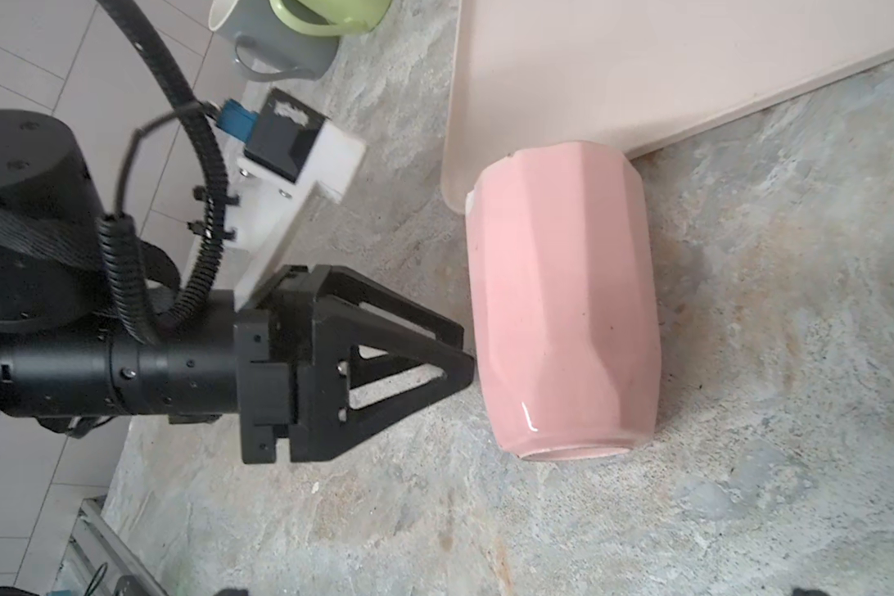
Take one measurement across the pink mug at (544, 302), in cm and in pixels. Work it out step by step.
Real span: about 7.7 cm
Endpoints: (473, 310), (654, 292)
Apparent span = sqrt((654 - 473)^2 + (310 - 292)^2) = 182 px
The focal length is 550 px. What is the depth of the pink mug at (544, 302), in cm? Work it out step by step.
Distance from the camera = focal length * real span / apparent span = 550 * 7.7 / 182 = 23.3 cm
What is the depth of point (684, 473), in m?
0.235
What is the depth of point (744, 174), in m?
0.254
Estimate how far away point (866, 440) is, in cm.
19.7
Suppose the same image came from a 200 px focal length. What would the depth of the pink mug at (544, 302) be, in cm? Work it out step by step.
Distance from the camera = focal length * real span / apparent span = 200 * 7.7 / 182 = 8.5 cm
